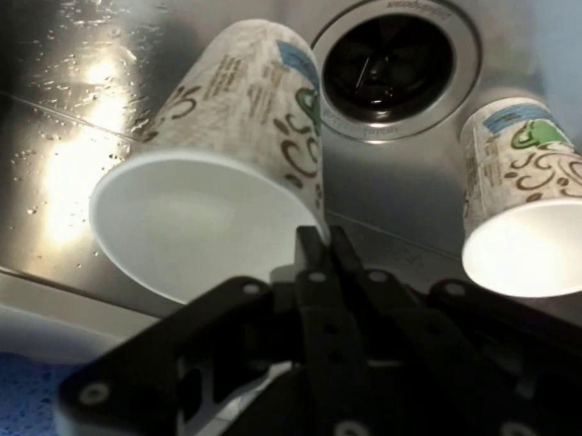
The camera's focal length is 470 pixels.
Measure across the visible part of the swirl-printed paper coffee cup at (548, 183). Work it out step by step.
Actual span ~ 12.3 cm
Edges: (548, 109), (550, 295)
Span in the image = sqrt((550 - 548)**2 + (295 - 109)**2) = 186 px
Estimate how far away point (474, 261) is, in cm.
28.0
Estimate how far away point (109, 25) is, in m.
0.328
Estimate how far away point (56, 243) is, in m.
0.315
